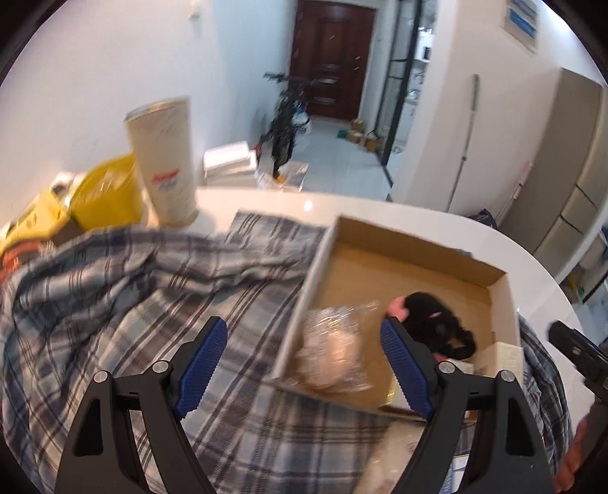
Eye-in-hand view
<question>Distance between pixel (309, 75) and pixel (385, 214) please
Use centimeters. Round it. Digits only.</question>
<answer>373</answer>
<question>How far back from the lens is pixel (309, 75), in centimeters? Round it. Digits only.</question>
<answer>285</answer>
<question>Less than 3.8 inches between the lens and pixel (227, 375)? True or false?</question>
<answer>false</answer>
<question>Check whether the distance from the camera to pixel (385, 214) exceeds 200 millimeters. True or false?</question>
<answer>true</answer>
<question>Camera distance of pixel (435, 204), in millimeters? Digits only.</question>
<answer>1359</answer>
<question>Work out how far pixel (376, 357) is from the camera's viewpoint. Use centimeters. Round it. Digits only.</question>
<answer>19</answer>
